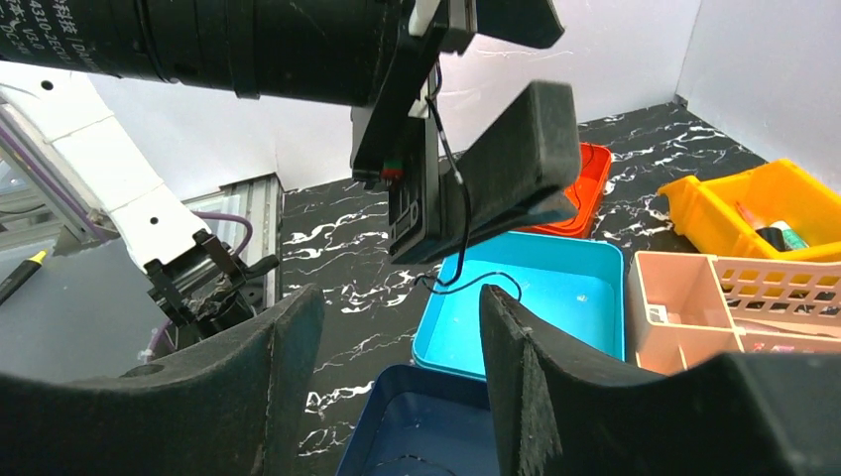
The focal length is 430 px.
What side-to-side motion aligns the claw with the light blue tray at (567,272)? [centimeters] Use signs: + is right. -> +18.2
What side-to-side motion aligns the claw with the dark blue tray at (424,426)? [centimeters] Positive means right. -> +1.2
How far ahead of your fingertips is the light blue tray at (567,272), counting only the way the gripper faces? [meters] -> 0.211
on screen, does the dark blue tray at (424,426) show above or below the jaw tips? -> below
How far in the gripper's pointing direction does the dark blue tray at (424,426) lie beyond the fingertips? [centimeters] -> 4.1
